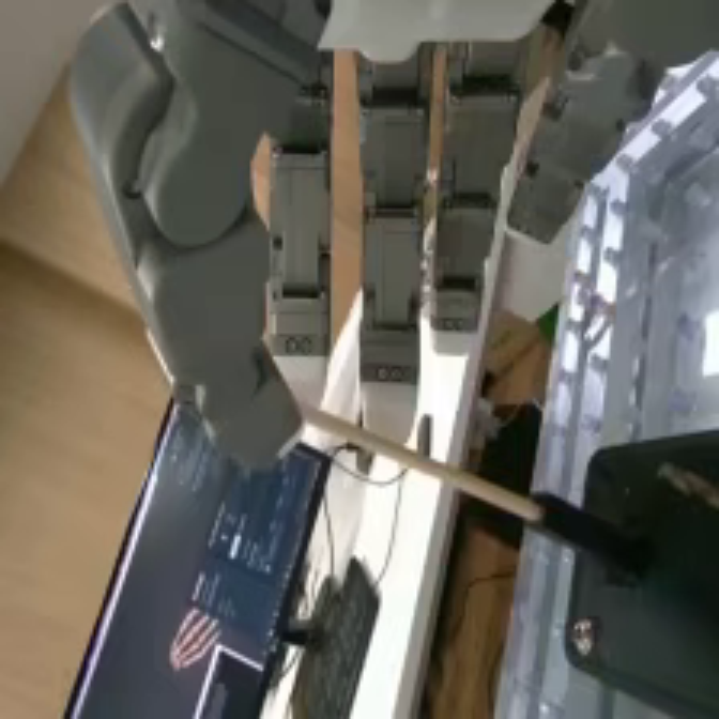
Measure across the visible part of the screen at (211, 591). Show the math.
Real span ≈ 32.9 cm
Edges: (116, 559), (287, 617)
Span in pixels = sqrt((287 - 116)^2 + (617 - 559)^2) = 181 px
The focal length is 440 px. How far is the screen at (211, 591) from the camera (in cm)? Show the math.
Distance from the camera = focal length * real span / span in pixels = 440 * 32.9 / 181 = 80.0 cm
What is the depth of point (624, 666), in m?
0.156
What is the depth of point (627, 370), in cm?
21.7
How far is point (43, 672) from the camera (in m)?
2.227
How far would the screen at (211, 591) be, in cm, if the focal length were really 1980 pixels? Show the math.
Distance from the camera = focal length * real span / span in pixels = 1980 * 32.9 / 181 = 359.9 cm
